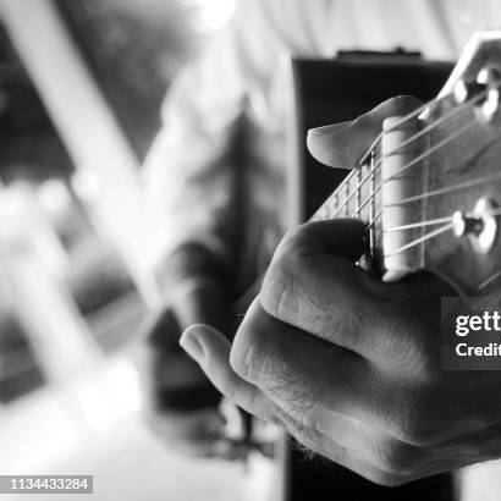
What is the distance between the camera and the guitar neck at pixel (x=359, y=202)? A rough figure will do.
That's 0.41 metres.
